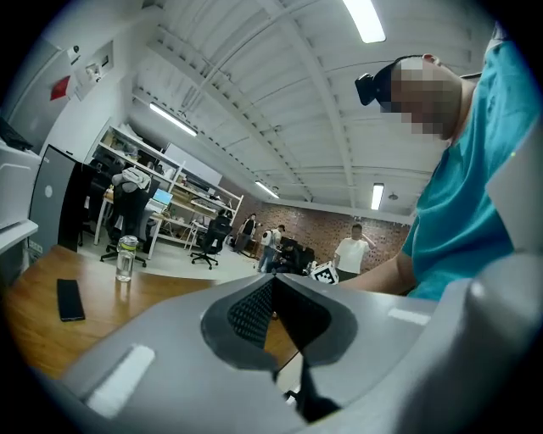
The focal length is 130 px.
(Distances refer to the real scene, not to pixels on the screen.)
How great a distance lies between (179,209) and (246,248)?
3.056 metres

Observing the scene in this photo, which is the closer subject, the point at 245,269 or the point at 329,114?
the point at 329,114

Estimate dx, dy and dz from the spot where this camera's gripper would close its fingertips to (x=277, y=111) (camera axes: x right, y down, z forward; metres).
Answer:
(0.037, -1.855, 1.817)

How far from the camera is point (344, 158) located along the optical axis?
7.315 ft

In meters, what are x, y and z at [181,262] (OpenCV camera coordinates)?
(-1.868, 1.005, 2.170)

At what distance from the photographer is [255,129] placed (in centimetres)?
243.6

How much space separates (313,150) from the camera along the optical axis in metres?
2.671

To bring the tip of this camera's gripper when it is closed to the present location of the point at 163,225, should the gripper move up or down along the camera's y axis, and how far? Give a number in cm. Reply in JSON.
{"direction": "down", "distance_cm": 26.0}

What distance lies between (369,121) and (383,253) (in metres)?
3.938

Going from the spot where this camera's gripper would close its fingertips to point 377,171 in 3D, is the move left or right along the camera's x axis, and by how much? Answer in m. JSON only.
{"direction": "right", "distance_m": 2.365}

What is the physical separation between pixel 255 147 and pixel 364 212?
4205mm

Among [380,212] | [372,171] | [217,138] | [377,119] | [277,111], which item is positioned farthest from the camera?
[380,212]

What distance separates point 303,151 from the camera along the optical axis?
2.802 m

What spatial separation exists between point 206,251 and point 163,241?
1314 mm

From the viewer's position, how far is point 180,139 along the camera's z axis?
282.2cm

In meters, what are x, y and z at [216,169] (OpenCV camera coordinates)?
(-1.944, -1.449, 3.992)

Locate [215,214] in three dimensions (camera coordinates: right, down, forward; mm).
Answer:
(-1650, 34, 3374)

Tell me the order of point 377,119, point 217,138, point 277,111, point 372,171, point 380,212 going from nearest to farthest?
point 377,119, point 277,111, point 372,171, point 217,138, point 380,212

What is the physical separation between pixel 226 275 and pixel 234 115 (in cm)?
327.4

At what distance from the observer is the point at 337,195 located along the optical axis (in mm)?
4206

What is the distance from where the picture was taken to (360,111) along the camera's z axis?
140.3 centimetres

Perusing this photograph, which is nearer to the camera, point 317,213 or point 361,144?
point 361,144

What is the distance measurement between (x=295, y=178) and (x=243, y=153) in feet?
5.784

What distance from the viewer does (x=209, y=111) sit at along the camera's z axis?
2165mm

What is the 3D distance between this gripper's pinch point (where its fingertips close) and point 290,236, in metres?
5.101

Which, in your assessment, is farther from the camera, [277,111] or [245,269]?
[245,269]

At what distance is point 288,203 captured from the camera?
557.5 cm
